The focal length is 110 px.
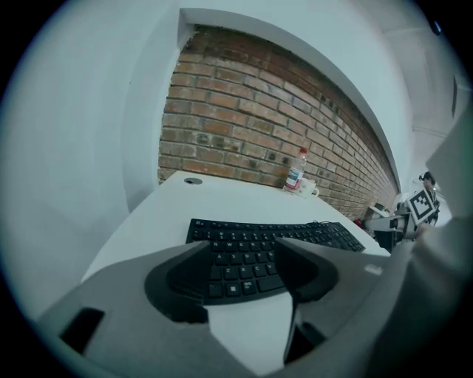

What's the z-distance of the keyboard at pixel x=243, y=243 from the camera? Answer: 15.9 cm
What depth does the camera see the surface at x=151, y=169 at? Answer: 39.0 cm
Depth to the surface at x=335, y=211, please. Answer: 46.2 cm
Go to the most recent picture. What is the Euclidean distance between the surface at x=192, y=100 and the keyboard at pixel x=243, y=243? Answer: 50.8 cm
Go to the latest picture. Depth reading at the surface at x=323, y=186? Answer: 64.7 cm
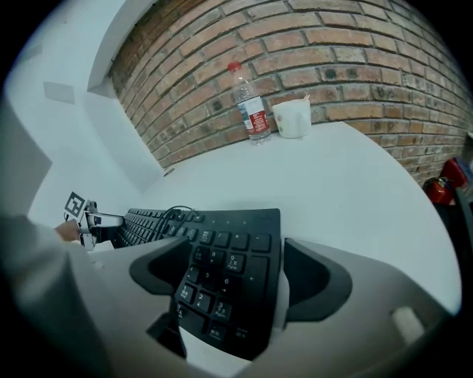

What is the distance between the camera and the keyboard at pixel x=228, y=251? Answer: 9.4 cm
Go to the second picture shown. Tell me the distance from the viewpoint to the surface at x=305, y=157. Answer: 19.0 cm
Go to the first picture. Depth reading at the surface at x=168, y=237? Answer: 15.9 cm
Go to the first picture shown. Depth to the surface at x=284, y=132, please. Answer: 47.2 cm
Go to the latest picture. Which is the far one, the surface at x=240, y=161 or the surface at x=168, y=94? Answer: The surface at x=168, y=94
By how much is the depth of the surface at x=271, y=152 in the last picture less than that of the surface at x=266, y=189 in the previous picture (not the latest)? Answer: 25.5 cm
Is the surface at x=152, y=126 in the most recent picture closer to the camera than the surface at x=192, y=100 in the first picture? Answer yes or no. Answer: No
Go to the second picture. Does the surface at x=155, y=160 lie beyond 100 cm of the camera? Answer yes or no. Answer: No
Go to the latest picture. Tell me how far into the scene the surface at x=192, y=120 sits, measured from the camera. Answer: 38.1 cm
